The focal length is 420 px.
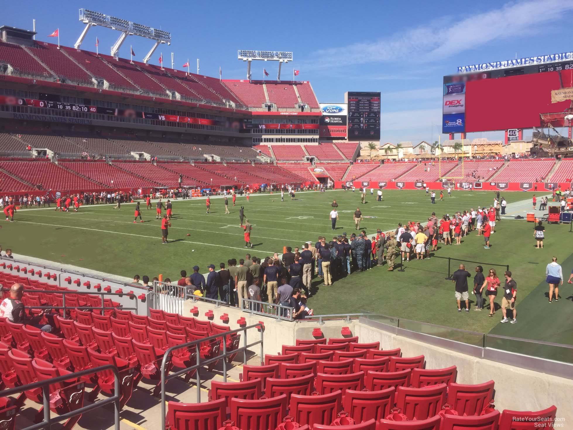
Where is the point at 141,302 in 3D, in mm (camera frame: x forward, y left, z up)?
(10406, 3564, -2148)

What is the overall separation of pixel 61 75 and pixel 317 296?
57.7m

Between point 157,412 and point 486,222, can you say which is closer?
point 157,412

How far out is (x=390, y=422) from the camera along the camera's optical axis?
3.67 metres

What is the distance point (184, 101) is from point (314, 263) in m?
61.4

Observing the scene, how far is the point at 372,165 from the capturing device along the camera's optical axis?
7512 centimetres

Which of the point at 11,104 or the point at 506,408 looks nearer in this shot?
the point at 506,408

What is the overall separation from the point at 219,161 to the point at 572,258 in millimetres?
56323

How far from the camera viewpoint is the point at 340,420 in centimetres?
436

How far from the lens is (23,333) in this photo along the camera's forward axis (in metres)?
6.59

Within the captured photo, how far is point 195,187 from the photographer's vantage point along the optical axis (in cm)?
5281

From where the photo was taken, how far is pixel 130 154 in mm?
56906

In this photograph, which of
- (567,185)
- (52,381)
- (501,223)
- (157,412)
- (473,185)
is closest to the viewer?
(52,381)

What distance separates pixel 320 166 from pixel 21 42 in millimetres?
49394

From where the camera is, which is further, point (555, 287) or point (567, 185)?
point (567, 185)

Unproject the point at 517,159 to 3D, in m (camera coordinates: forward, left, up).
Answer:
(62.34, -34.13, 8.20)

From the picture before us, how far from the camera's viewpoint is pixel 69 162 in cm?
4803

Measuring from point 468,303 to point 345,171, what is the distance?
65.9 metres

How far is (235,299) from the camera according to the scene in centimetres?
1179

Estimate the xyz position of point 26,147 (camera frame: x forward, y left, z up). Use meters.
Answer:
(47.47, 29.18, 7.53)

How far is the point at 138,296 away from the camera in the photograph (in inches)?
411

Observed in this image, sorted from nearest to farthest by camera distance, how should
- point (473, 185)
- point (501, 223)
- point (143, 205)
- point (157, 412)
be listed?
1. point (157, 412)
2. point (501, 223)
3. point (143, 205)
4. point (473, 185)

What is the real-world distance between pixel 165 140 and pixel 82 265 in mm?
55397
